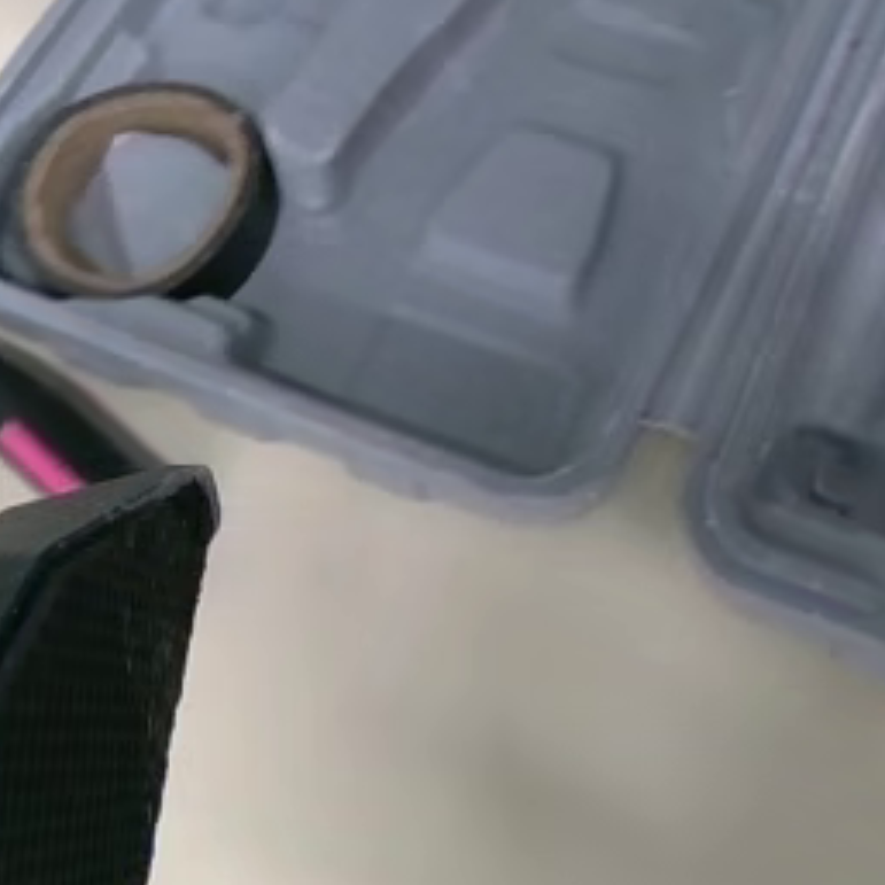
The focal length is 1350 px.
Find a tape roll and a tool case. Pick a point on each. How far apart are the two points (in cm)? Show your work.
Tape roll: at (204, 118), depth ~ 22.2 cm
Tool case: at (779, 142), depth ~ 20.9 cm
Offset across the image ~ 9.3 cm
Depth offset = 22.2 - 20.9 = 1.3 cm
Distance = sqrt(offset across the image**2 + depth offset**2) = sqrt(9.3**2 + 1.3**2) = 9.4 cm
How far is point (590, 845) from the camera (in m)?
0.18
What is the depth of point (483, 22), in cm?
23.6
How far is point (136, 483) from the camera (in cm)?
9.2
